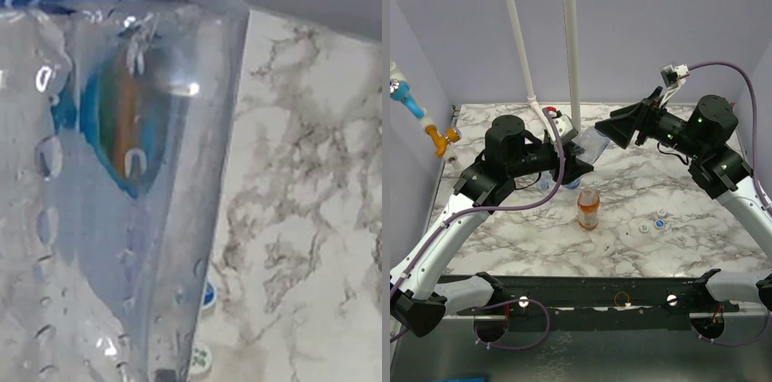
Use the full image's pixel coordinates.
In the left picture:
depth offset the surface at x=252, y=4 relative to the surface at x=287, y=136: 15.7 centimetres.
the surface at x=105, y=379-the surface at x=297, y=109 closer to camera: The surface at x=105, y=379.
the surface at x=22, y=241 depth: 7.8 centimetres.
real distance the surface at x=287, y=136 to the surface at x=252, y=4: 22.1 centimetres.
foreground pick, the surface at x=243, y=75 vs the surface at x=290, y=290: The surface at x=290, y=290.
d(the surface at x=22, y=241, the surface at x=243, y=75): 66.0 centimetres.
